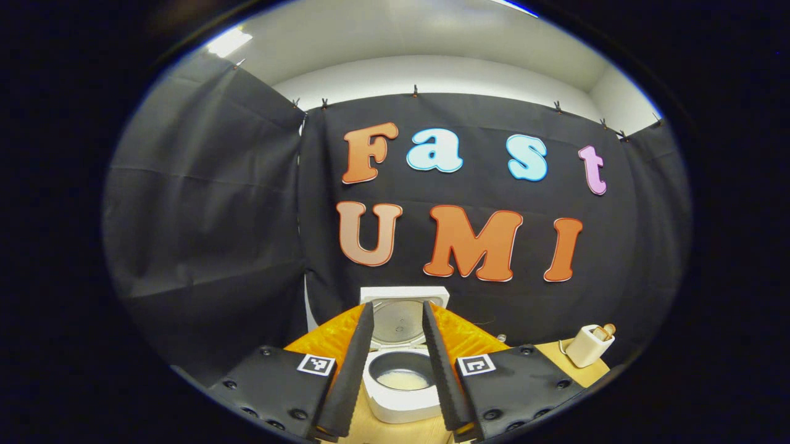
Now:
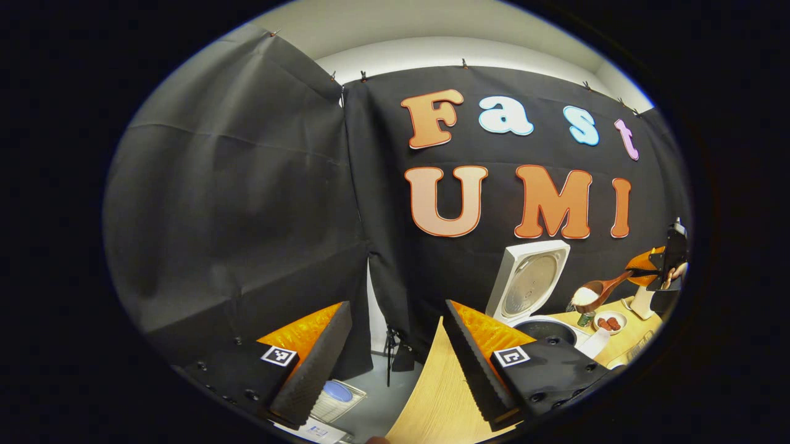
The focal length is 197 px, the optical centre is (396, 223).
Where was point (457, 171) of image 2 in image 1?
[376, 208]
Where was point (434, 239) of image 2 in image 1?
[357, 266]
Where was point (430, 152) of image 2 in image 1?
[359, 187]
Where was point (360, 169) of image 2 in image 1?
[303, 197]
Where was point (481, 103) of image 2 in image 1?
[415, 138]
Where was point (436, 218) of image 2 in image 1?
[357, 248]
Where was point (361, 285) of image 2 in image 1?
[298, 295]
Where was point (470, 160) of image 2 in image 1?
[390, 197]
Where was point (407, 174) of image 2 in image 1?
[338, 206]
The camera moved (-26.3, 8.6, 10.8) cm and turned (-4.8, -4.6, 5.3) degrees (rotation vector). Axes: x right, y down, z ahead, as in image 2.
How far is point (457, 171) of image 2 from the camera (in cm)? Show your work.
In image 1: (376, 208)
Lens distortion: too large to triangulate
Depth ≈ 72.2 cm
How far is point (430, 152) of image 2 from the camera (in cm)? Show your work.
In image 1: (359, 187)
Lens distortion: too large to triangulate
Depth ≈ 75.9 cm
